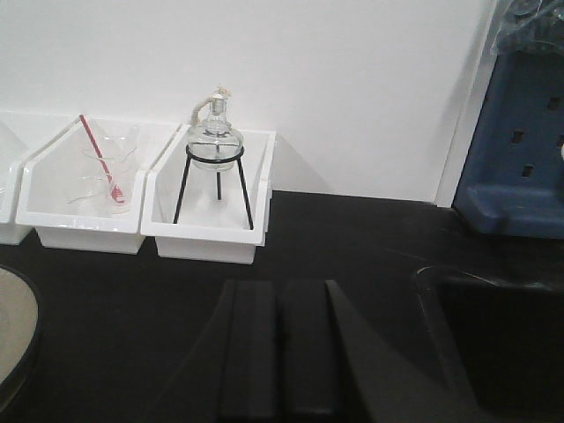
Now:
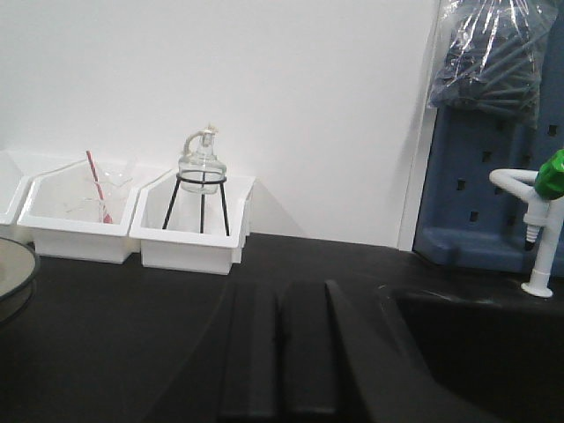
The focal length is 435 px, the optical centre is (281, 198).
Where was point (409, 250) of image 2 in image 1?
[448, 207]
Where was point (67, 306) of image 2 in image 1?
[82, 327]
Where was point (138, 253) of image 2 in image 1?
[153, 239]
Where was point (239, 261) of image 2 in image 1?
[262, 244]
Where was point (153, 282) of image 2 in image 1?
[172, 282]
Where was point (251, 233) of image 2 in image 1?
[274, 192]
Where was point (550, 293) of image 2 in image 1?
out of view
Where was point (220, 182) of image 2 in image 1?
[237, 157]
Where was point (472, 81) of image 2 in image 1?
[556, 20]
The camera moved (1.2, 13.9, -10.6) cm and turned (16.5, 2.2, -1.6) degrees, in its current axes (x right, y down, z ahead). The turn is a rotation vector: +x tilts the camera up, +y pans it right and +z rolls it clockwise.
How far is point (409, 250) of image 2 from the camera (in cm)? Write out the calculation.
Match in image 1: (448, 207)
Lens distortion: small
With the camera's turn undone = (448, 207) rotated by (-16.5, -2.2, 1.6) degrees = (435, 340)
Shift in y = 340 - 250 = 90 px
Pixels from centre = 340 - 198 = 142 px
Depth = (focal length × move down - pixels from centre × move ahead) / shift = (435 × 13.9 - 142 × (-10.6)) / 90 = (6046.5 - (-1505.2)) / 90 = 7551.7 / 90 = 83.9 cm
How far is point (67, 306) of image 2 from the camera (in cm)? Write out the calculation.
Match in image 1: (82, 327)
Lens distortion: small
With the camera's turn undone = (82, 327) rotated by (-16.5, -2.2, 1.6) degrees = (25, 478)
Shift in y = 478 - 306 = 172 px
Pixels from centre = 478 - 198 = 280 px
Depth = (focal length × move down - pixels from centre × move ahead) / shift = (435 × 13.9 - 280 × (-10.6)) / 172 = (6046.5 - (-2968)) / 172 = 9014.5 / 172 = 52.4 cm
